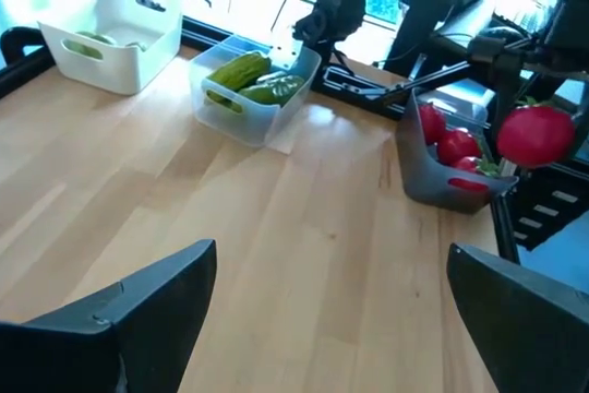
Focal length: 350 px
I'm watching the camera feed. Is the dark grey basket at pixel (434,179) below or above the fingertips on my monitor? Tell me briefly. The dark grey basket at pixel (434,179) appears above the fingertips in the picture.
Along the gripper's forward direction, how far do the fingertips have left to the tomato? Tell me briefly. 260mm in the pointing direction.
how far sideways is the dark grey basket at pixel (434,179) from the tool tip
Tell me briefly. 182mm right.
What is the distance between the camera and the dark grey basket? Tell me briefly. That's 486mm.
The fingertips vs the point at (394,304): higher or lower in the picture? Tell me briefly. In the picture, the fingertips appear higher than the point at (394,304).
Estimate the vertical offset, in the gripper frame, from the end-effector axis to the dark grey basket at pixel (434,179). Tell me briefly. It's 84mm down.
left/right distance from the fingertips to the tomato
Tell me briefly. It's 231mm right.
